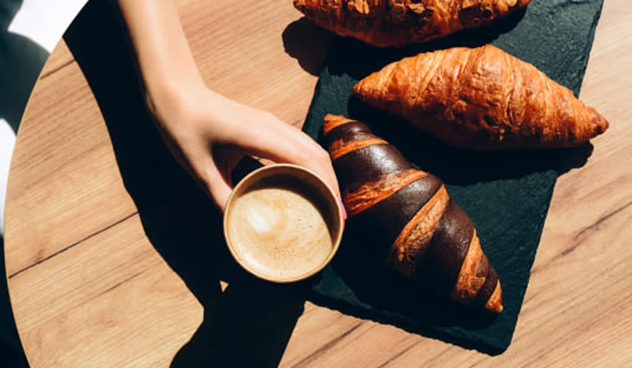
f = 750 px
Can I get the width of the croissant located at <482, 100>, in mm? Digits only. 72
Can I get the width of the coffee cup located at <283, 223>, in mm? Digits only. 75
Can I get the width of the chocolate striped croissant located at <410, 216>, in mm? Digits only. 62
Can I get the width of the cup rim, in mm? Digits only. 73
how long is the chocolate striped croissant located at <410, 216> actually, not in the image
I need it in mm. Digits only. 176
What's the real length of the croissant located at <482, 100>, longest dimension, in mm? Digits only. 175
